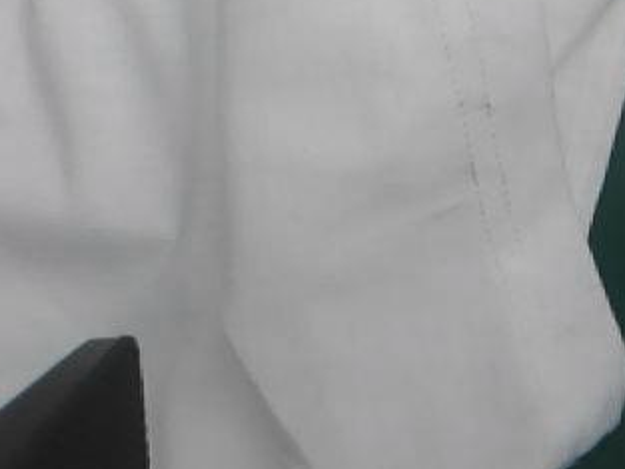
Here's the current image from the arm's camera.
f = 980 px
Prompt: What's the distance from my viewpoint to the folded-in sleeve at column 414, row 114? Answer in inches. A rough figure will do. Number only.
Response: 9

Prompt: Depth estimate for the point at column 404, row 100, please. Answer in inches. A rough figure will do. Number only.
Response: 9

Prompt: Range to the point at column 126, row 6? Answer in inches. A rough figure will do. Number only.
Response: 10

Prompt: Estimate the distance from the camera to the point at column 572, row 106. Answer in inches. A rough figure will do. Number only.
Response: 9

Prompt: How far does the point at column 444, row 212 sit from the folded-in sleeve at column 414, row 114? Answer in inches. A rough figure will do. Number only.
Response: 1

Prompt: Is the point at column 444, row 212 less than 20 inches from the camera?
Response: yep

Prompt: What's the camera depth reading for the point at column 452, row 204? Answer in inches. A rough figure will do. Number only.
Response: 9

